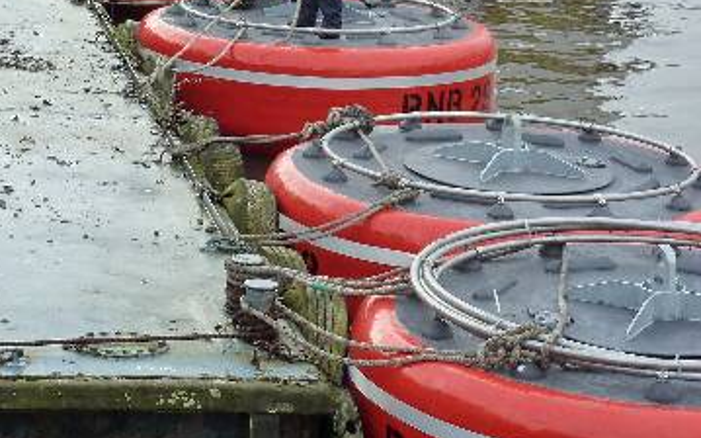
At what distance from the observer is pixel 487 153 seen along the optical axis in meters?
10.2

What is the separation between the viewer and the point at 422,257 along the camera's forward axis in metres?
8.06

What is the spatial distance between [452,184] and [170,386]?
3.00 m

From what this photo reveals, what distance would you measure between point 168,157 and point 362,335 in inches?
124

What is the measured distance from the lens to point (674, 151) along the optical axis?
10.4 metres

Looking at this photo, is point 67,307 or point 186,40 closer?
point 67,307

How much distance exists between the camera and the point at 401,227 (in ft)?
30.2

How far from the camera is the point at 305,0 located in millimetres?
13813

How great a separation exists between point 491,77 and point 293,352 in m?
6.66

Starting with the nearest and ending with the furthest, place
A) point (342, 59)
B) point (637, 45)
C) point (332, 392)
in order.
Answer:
1. point (332, 392)
2. point (342, 59)
3. point (637, 45)

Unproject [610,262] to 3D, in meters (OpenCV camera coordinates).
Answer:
(1.32, 0.22, 8.40)

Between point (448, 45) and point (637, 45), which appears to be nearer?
point (448, 45)

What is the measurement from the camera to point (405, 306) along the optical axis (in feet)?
26.2

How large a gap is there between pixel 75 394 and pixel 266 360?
2.98 feet

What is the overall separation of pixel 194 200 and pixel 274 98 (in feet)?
10.7

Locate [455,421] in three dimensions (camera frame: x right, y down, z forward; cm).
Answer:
(45, 87, 711)

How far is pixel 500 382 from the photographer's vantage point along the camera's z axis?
7.07 meters

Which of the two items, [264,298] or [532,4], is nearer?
[264,298]

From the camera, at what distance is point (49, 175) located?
10.1m

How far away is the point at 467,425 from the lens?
708cm

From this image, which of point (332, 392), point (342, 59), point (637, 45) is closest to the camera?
point (332, 392)

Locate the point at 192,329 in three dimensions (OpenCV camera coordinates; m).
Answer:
(-0.75, 0.52, 7.87)

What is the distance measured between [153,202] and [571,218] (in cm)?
253
